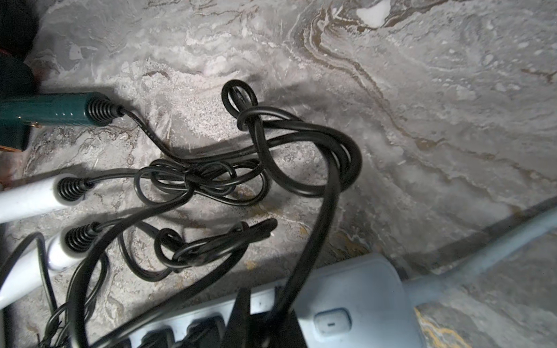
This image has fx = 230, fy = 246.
z offset the spot at pixel 297,11 from the spot at pixel 401,233: 4.1cm
the spot at pixel 527,235 distance to camera: 12.1cm
camera range gap the spot at pixel 109,131 over the spot at pixel 180,287: 5.3cm
depth to the spot at pixel 466,181: 13.5cm
camera depth of the spot at pixel 97,229: 21.1cm
